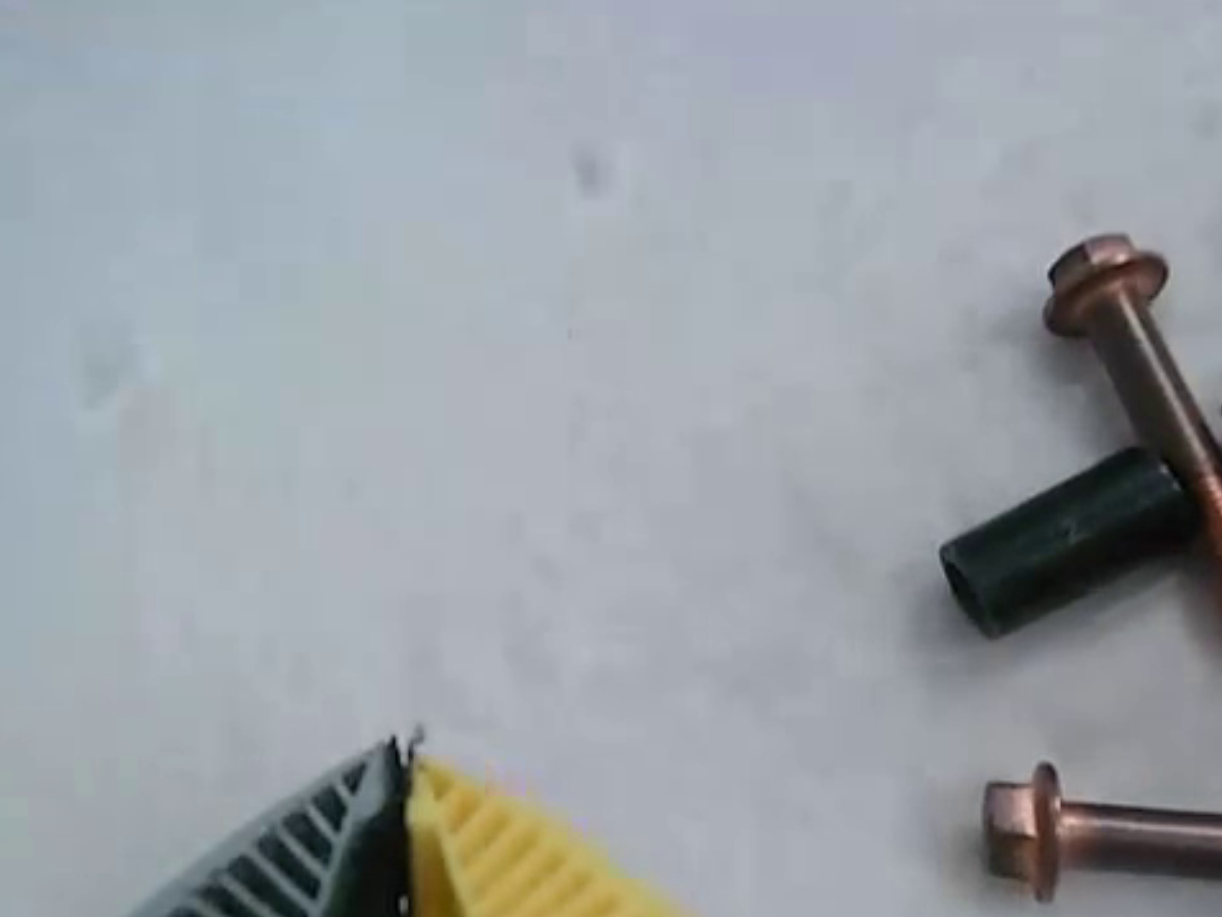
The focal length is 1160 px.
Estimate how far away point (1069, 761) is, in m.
0.191
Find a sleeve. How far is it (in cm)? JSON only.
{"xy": [1069, 543], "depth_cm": 19.1}
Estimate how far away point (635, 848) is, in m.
0.213
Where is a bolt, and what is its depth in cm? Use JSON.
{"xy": [1141, 836], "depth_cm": 17.6}
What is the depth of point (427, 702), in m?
0.246
